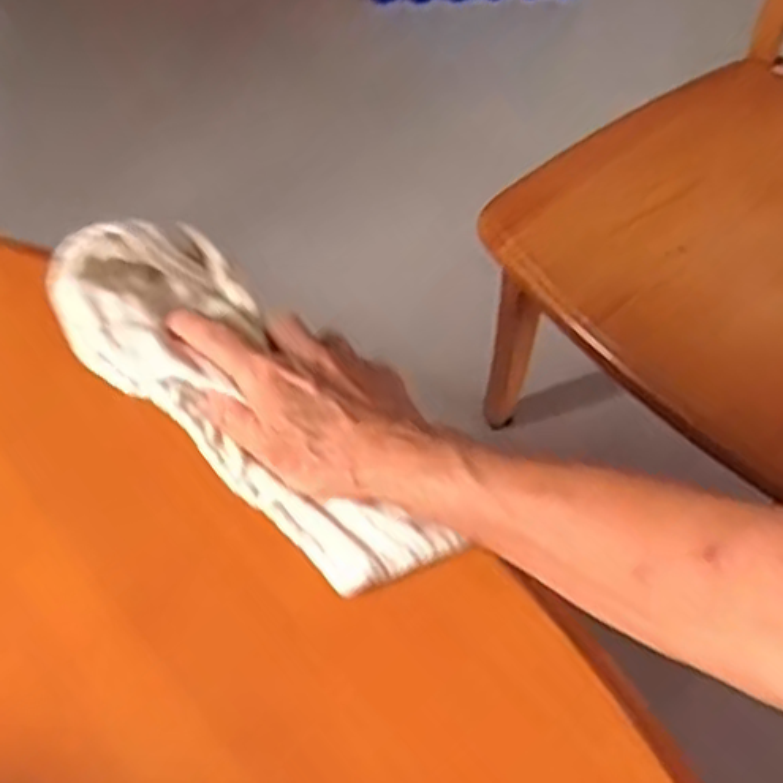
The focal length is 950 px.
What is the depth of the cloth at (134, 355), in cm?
47.0
